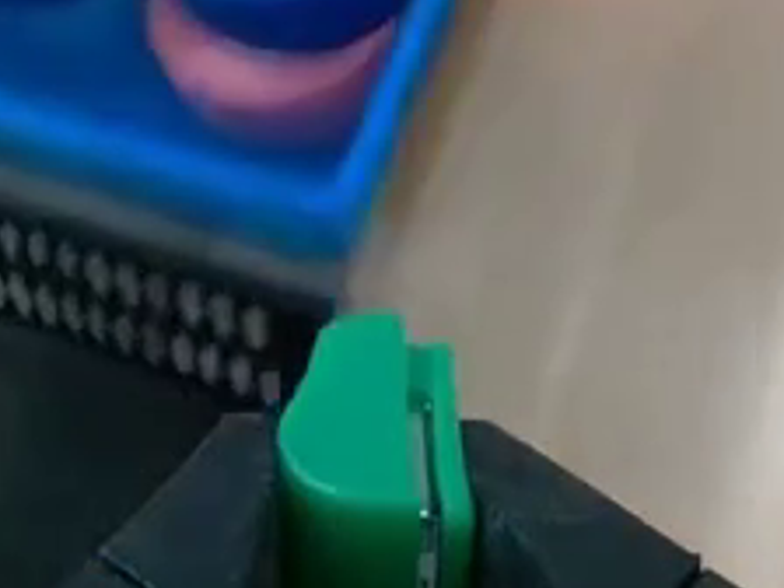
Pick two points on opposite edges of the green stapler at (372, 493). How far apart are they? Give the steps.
True size ~ 1.5 cm
Edge pixels: (282, 496), (471, 491)
Size in pixels = sqrt((471 - 282)**2 + (496 - 491)**2) = 189 px
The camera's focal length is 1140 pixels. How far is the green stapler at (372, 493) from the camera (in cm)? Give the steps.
Depth = focal length * true size / size in pixels = 1140 * 1.5 / 189 = 9.0 cm
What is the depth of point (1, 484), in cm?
25.2
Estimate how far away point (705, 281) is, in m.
0.24
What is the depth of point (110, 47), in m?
0.28
